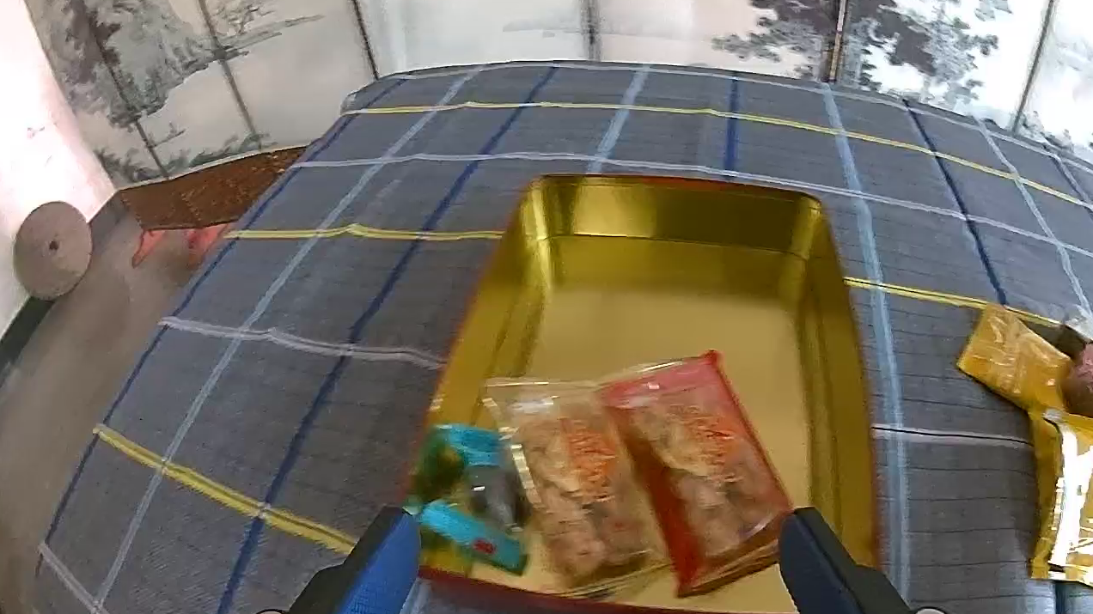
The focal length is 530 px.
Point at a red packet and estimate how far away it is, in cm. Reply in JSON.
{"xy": [704, 468], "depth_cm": 19.5}
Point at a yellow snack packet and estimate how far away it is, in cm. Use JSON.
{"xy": [1004, 355], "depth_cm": 24.6}
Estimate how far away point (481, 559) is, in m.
0.209
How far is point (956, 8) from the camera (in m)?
0.658
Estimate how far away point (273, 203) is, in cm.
41.2
